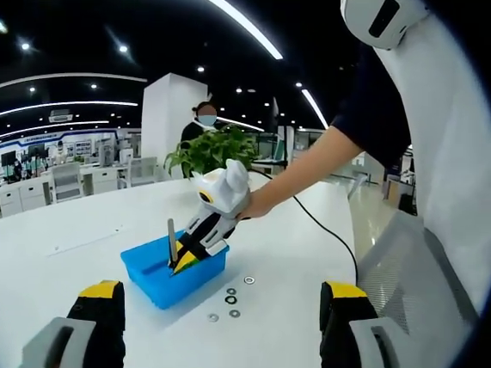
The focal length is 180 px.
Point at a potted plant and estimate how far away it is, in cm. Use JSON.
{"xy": [205, 154], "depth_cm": 70.3}
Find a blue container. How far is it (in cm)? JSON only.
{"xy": [145, 261], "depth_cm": 31.5}
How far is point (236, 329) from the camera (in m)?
0.20
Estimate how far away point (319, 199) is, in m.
0.91
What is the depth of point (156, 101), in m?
3.15
